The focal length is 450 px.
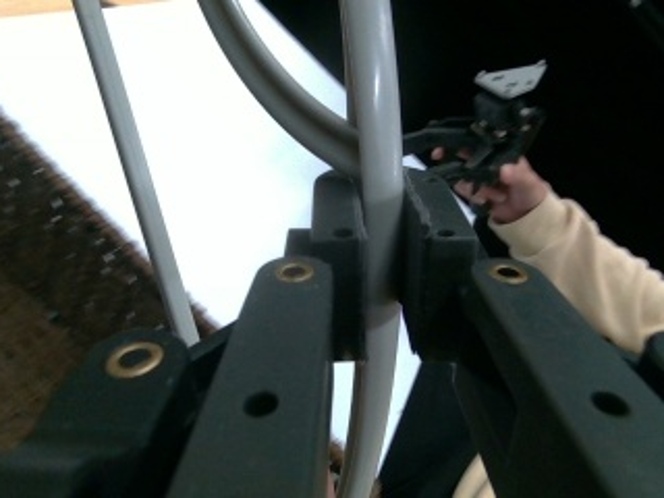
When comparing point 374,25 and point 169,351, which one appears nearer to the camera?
point 169,351

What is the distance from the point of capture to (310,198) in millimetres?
511

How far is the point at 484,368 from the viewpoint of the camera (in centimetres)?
7.8

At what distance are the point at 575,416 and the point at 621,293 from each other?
550 millimetres

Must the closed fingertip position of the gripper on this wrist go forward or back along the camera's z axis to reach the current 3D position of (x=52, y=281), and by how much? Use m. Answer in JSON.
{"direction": "forward", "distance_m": 0.163}

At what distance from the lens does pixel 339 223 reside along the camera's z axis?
9.2 centimetres

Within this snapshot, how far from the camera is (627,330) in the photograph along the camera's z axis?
1.656ft

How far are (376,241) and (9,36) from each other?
451 millimetres

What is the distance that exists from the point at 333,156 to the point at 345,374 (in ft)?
1.049

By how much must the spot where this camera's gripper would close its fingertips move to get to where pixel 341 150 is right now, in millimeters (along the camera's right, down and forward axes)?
(-7, -19, 0)

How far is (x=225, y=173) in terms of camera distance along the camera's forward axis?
17.93 inches

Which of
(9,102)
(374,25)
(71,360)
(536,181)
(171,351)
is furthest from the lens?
(536,181)

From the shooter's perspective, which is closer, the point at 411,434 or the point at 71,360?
the point at 71,360

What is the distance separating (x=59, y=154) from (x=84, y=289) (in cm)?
16.0

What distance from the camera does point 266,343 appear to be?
2.53 inches

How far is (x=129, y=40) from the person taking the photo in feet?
1.591

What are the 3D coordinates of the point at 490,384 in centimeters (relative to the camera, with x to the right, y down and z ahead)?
(2.7, 2.3, 7.6)

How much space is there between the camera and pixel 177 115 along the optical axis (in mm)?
462

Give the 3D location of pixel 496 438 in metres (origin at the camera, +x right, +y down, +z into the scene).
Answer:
(0.027, 0.031, 0.072)

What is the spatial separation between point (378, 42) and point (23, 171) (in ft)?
0.684

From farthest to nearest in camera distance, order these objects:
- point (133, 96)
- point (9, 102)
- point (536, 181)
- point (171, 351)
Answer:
point (536, 181)
point (133, 96)
point (9, 102)
point (171, 351)

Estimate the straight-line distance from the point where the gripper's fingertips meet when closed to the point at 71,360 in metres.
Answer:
0.256

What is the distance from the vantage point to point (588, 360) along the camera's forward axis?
5.9 centimetres

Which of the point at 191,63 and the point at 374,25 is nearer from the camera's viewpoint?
the point at 374,25

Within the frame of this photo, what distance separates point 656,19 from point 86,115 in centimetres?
118.2

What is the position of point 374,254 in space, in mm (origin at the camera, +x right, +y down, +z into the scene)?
(10, 1, 101)

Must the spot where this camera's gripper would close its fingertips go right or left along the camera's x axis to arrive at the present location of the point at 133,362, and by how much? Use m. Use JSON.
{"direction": "left", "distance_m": 0.038}
